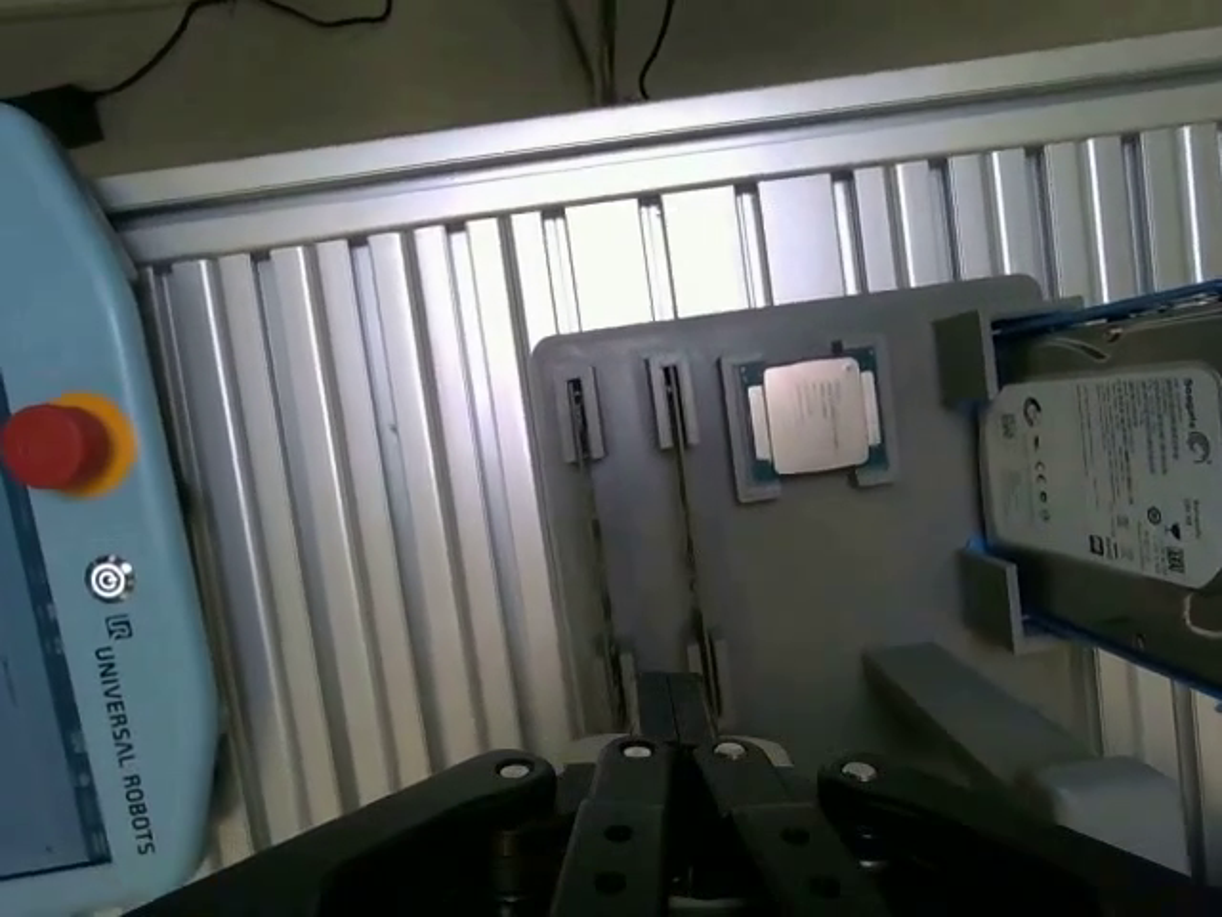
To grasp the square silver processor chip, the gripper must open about 38mm.
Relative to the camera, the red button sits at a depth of 247mm.
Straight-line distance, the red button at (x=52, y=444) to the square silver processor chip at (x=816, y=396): 268mm.
